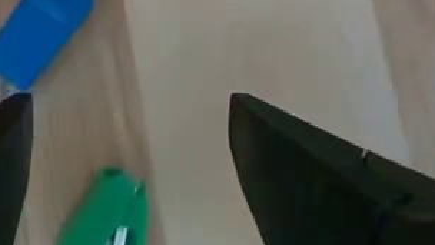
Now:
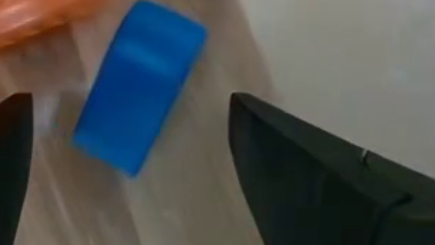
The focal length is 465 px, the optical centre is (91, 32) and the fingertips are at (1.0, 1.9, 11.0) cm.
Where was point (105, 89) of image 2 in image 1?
[15, 28]
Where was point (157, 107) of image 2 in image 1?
[52, 47]
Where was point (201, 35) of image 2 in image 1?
[91, 1]
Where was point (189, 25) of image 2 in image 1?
out of view
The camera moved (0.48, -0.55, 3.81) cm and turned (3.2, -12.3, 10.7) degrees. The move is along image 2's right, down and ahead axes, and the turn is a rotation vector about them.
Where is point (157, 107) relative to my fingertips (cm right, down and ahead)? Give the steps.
Match in image 1: (52, 47)
Lens distortion: small
With the camera's turn undone = (52, 47) rotated by (-3.2, 12.3, -10.7) degrees = (158, 71)
Shift in y = 71 − 107 = -36 px
Pixels from centre = 71 − 32 = 39 px
Depth = (focal length × move down − pixels from centre × move ahead) ÷ shift = (465 × (-0.55) − 39 × 3.81) ÷ (-36) = (-255.75 − 148.59) ÷ (-36) = -404.34 ÷ (-36) = 11.2 cm
Right of the camera = (x − centre x) × depth ÷ focal length = (157 − 91) × 11.2 ÷ 465 = 1.6 cm
Down from the camera = (y − centre y) × depth ÷ focal length = (107 − 32) × 11.2 ÷ 465 = 1.8 cm
From the fingertips = (right, down, depth) − fingertips = (1.6, 1.8, 11.2) − (1.0, 1.9, 11.0) = (0.6, -0.1, 0.2) cm
Between the fingers? yes
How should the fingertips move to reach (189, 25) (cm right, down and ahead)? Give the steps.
Match in image 1: out of view, so can't triangulate
Depth ≈ 10.4 cm
Right of the camera = (x − centre x) × depth ÷ focal length = (189 − 91) × 10.4 ÷ 465 = 2.2 cm
Down from the camera = (y − centre y) × depth ÷ focal length = (25 − 32) × 10.4 ÷ 465 = -0.2 cm
From the fingertips = (right, down, depth) − fingertips = (2.2, -0.2, 10.4) − (1.0, 1.9, 11.0) = (1.2, -2.1, -0.6) cm
Between the fingers? no
